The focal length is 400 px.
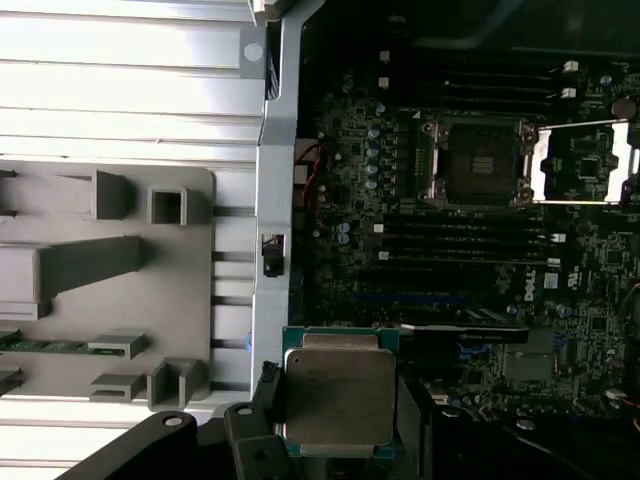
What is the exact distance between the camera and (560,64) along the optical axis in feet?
1.049

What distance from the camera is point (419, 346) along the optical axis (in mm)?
340

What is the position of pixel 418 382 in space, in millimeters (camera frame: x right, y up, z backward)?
(36, -48, -142)

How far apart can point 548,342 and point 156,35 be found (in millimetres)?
426

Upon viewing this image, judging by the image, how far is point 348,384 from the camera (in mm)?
152

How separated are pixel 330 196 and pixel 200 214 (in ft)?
0.367

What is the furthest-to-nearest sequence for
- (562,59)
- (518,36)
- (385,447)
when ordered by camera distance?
1. (562,59)
2. (518,36)
3. (385,447)

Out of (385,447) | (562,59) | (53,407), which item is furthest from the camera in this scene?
(53,407)

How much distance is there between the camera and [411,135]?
0.328m

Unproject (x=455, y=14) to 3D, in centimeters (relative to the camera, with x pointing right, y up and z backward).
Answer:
(9.7, 16.4, -27.6)

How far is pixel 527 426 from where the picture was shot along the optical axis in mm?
106

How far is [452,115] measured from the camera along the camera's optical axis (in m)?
0.326

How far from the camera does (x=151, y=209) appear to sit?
30.5 cm

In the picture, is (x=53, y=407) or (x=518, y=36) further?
(x=53, y=407)

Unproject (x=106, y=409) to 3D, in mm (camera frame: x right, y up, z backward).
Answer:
(-195, -149, -361)

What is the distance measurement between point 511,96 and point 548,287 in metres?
0.165

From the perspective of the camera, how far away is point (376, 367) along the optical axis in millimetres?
151

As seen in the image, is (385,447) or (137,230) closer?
(385,447)

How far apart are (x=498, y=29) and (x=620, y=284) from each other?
0.780ft

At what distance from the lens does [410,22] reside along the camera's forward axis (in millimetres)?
288

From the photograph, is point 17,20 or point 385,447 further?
point 17,20

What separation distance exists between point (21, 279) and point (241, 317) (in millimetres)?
181

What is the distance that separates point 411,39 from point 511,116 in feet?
0.342
